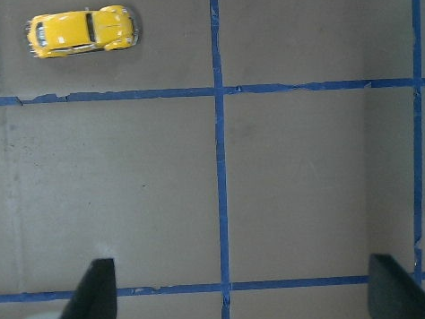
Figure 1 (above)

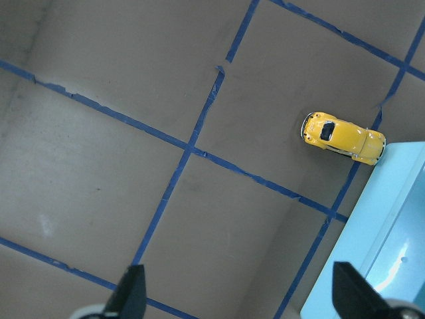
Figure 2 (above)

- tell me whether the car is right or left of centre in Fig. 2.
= right
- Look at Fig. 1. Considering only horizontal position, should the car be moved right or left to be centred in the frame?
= right
